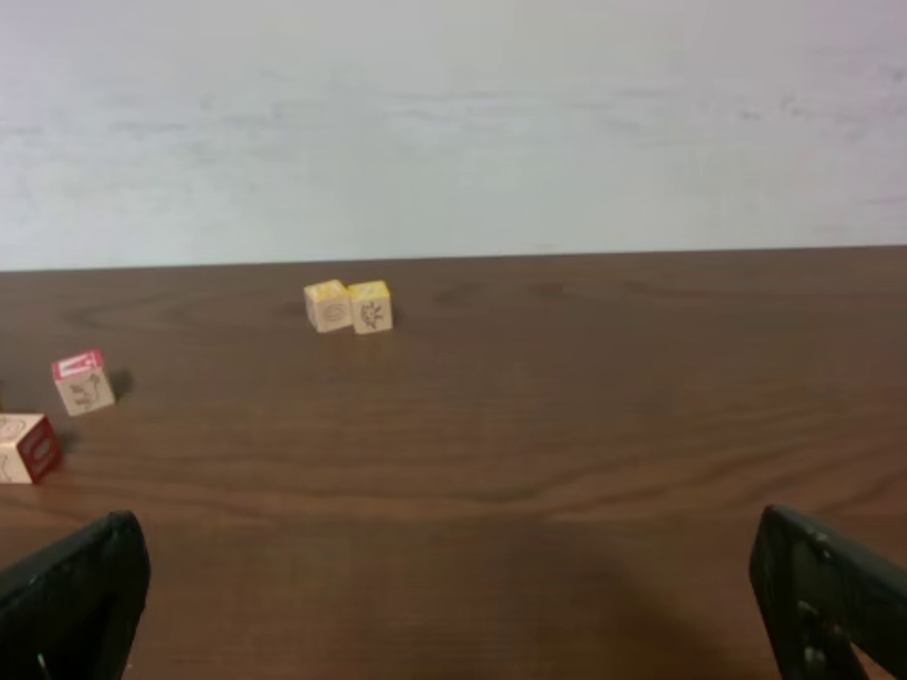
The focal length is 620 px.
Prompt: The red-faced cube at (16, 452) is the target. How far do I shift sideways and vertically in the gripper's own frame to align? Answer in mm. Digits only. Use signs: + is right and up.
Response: [-237, -128]

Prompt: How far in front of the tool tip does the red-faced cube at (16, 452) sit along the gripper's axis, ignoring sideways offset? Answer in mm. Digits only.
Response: 209

